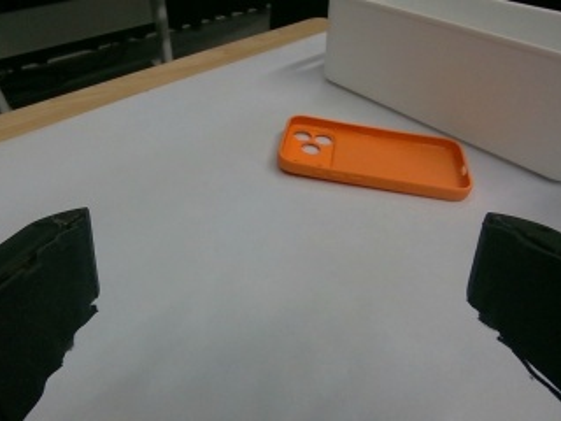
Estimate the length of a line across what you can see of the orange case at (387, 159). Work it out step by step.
Physical size: about 15.6 cm
Edge pixels: (280, 142), (469, 172)
Size in pixels = sqrt((469 - 280)^2 + (172 - 142)^2) = 191 px
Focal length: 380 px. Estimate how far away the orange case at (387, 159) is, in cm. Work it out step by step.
Distance = focal length * physical size / size in pixels = 380 * 15.6 / 191 = 31.0 cm
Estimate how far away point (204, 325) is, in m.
0.216
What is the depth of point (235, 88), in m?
0.425
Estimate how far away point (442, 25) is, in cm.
30.8
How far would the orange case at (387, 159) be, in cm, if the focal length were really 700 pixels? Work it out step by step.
Distance = focal length * physical size / size in pixels = 700 * 15.6 / 191 = 57.2 cm
